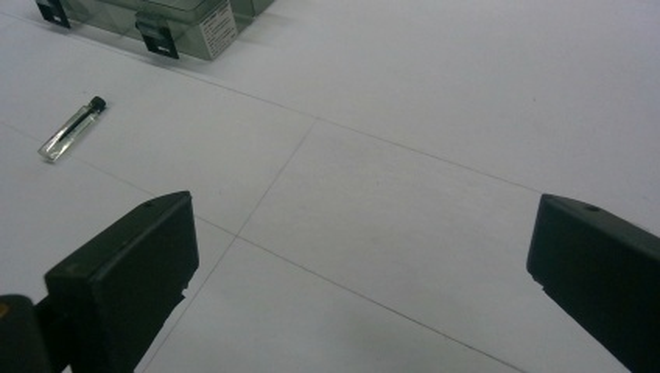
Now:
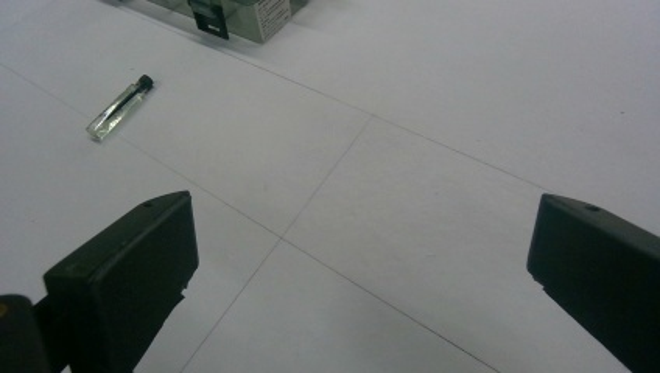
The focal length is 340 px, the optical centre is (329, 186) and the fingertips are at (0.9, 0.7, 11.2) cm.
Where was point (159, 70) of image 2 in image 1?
[111, 92]
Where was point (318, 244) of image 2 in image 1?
[273, 239]
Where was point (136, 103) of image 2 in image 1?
[89, 124]
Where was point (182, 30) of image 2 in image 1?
[133, 53]
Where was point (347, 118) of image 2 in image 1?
[295, 123]
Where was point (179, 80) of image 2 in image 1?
[132, 99]
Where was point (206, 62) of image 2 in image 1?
[157, 82]
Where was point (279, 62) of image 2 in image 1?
[228, 77]
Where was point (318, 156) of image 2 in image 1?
[268, 159]
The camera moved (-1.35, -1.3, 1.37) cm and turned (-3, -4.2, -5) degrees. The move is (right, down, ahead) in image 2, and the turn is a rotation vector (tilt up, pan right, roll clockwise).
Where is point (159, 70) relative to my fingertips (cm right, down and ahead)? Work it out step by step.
In image 1: (111, 92)
Lens distortion: small, but there's too little parallax to triangulate reliably
Estimated depth ≈ 24.0 cm
Right of the camera = (x - centre x) · depth / focal length = (159 - 329) · 24.0 / 340 = -12.0 cm
Down from the camera = (y - centre y) · depth / focal length = (70 - 186) · 24.0 / 340 = -8.2 cm
From the fingertips = (right, down, depth) - fingertips = (-12.0, -8.2, 24.0) - (0.9, 0.7, 11.2) = (-12.9, -8.9, 12.8) cm
Between the fingers? no
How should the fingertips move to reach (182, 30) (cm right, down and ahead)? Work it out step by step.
In image 1: (133, 53)
Lens distortion: small
With the camera's turn undone = (133, 53) rotated by (3, 4.2, 5) degrees = (174, 22)
Shift in x = 174 - 182 = -8 px, too small to triangulate
Estimated depth ≈ 26.2 cm
Right of the camera ≈ -11.4 cm
Down from the camera ≈ -12.2 cm
From the fingertips = (right, down, depth) - fingertips = (-11.4, -12.2, 26.2) - (0.9, 0.7, 11.2) = (-12.3, -12.9, 15.0) cm
Between the fingers? no
